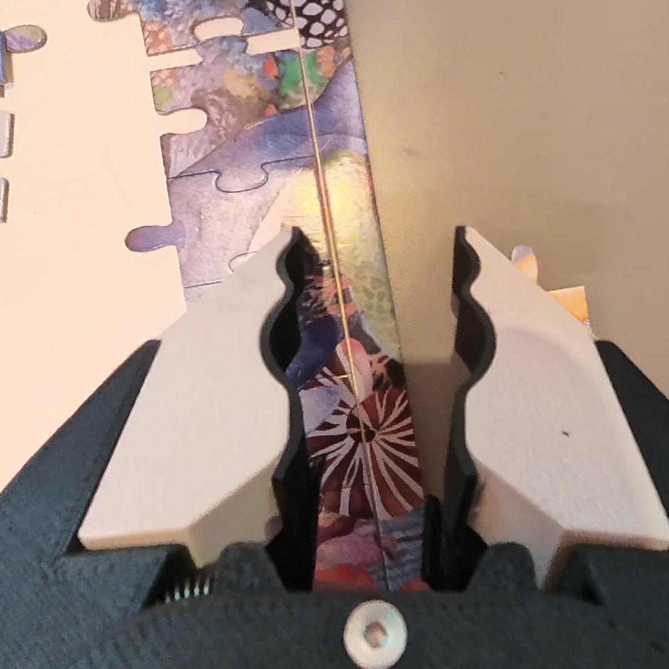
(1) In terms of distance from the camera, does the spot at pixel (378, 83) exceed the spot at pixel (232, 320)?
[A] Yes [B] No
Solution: A
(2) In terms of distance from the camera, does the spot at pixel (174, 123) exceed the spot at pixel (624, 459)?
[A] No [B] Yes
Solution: B
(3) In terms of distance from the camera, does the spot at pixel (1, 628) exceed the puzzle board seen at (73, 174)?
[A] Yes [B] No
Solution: B
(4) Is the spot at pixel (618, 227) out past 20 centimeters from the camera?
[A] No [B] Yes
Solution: A
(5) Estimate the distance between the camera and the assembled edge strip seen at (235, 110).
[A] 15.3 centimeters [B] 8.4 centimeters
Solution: A
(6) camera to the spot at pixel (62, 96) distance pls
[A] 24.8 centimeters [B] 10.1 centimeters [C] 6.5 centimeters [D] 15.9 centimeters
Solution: D
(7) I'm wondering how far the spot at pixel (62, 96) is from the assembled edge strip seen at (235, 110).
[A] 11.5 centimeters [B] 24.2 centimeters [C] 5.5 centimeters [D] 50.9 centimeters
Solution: C
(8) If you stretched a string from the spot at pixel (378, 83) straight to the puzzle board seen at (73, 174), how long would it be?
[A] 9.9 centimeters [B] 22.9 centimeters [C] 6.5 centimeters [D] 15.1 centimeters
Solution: A
